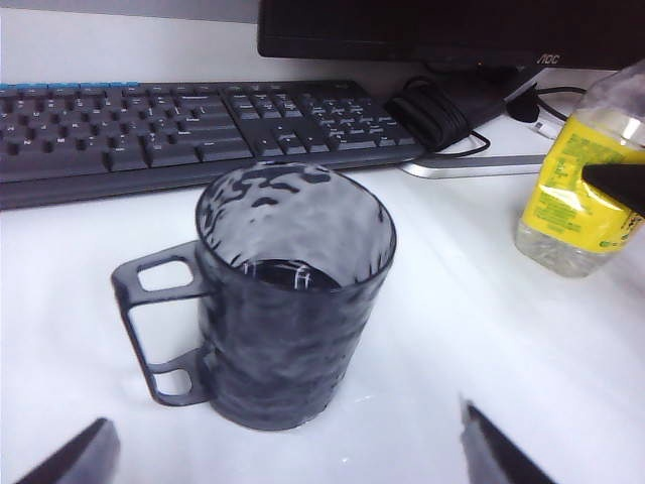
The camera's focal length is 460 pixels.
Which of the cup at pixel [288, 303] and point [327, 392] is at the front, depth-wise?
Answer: The cup at pixel [288, 303].
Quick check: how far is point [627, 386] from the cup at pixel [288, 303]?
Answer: About 230 mm.
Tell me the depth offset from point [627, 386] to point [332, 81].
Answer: About 186 mm.
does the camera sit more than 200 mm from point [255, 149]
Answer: Yes.
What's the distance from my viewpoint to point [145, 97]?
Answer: About 368 mm.
